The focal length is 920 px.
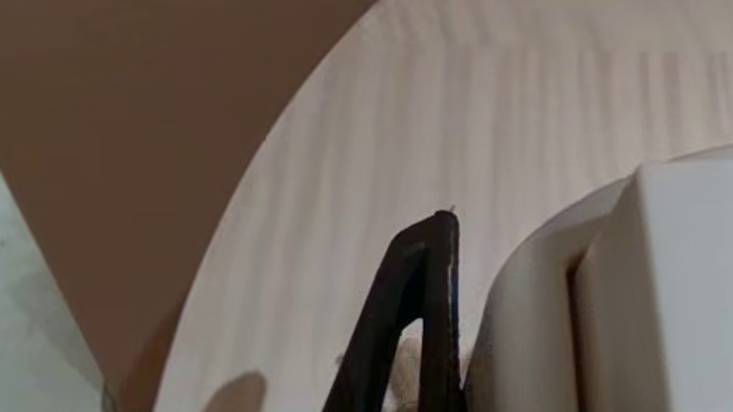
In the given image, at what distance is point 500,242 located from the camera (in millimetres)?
274

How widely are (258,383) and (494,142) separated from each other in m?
0.116

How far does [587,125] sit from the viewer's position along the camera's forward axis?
31.4 cm

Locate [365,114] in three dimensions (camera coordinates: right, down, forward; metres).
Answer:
(0.000, -0.029, 0.298)

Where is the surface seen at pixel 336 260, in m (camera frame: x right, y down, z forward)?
(-0.008, 0.016, 0.263)

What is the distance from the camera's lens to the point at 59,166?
2.156 feet

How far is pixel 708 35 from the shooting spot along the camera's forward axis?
345 mm

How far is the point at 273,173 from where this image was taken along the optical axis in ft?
0.913

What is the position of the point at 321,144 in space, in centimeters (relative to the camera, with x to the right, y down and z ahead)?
(-1.3, -1.9, 28.7)

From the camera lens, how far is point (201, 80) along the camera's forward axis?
57.4 centimetres

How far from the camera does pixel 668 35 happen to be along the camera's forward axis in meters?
0.344

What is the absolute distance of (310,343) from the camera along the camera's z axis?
247 mm

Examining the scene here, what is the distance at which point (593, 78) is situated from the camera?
0.328 meters

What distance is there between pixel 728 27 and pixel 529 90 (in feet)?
0.303

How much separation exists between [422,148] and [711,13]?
5.56 inches

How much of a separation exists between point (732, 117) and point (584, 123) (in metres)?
0.057
